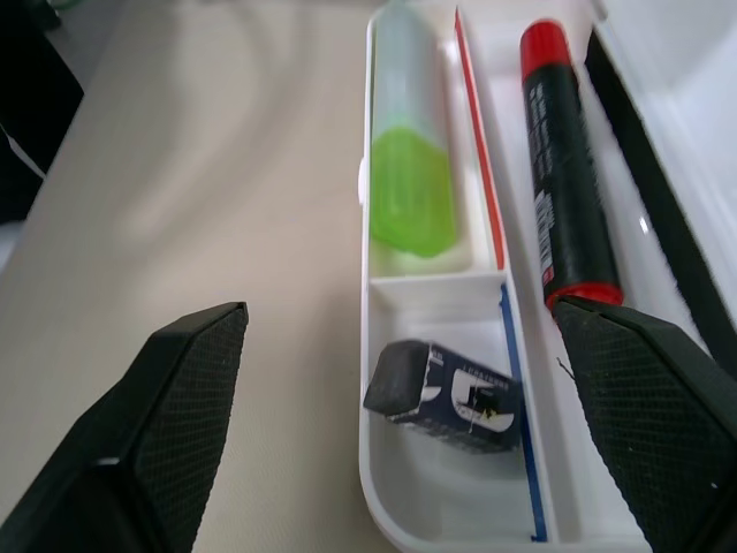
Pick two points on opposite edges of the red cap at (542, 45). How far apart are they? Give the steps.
Physical size ≈ 1.5 cm
Endpoints: (521, 53), (564, 39)
Size in pixels = √((564 - 521)² + (53 - 39)²) = 45 px
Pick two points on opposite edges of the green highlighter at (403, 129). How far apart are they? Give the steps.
Physical size ≈ 2.3 cm
Endpoints: (372, 129), (445, 129)
Size in pixels = 445 - 372 = 73 px
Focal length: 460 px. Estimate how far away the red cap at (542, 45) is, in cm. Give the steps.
Distance from the camera = focal length × physical size / size in pixels = 460 × 1.5 / 45 = 15.3 cm
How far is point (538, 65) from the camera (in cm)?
15.2
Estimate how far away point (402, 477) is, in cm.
10.6
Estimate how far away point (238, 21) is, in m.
0.230
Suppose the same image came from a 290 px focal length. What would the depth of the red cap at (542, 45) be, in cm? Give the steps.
Distance from the camera = focal length × physical size / size in pixels = 290 × 1.5 / 45 = 9.7 cm
